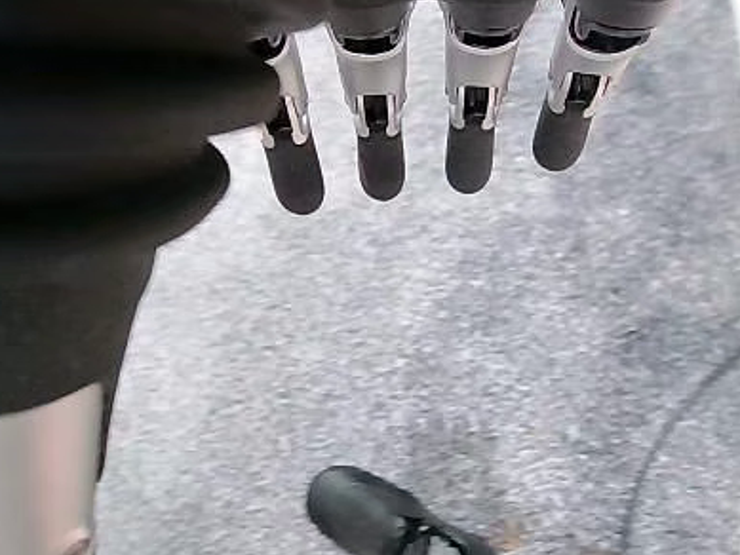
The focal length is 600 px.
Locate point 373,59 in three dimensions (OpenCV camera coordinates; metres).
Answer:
(0.001, -0.047, 0.135)

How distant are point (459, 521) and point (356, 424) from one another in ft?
0.457

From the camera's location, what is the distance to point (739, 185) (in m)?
0.661

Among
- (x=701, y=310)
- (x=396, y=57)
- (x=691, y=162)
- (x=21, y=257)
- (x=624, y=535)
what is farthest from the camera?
(x=691, y=162)

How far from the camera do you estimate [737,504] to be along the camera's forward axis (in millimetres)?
548

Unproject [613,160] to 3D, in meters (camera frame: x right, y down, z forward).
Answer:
(0.285, -0.135, 0.687)

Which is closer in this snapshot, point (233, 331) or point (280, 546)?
point (280, 546)

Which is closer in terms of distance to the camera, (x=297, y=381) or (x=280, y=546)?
(x=280, y=546)

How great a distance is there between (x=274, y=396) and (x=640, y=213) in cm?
45.0

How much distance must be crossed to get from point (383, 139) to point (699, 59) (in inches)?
28.62

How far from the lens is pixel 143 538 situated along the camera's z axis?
59.0cm

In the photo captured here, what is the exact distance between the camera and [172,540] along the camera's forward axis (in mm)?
586

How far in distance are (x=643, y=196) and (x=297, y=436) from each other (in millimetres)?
465

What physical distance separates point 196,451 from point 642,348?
18.61 inches

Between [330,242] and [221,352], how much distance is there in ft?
0.550

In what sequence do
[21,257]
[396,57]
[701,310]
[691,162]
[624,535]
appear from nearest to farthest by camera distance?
1. [21,257]
2. [396,57]
3. [624,535]
4. [701,310]
5. [691,162]

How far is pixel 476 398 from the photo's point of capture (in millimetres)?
606

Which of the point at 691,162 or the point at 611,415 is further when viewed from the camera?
the point at 691,162

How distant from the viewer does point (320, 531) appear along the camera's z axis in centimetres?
57.5

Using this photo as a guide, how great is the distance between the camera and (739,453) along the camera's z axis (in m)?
0.565

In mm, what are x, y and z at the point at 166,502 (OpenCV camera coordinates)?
(-200, 225, 600)

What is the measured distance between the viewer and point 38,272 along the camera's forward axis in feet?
0.146

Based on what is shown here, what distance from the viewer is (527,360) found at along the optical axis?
0.614 metres
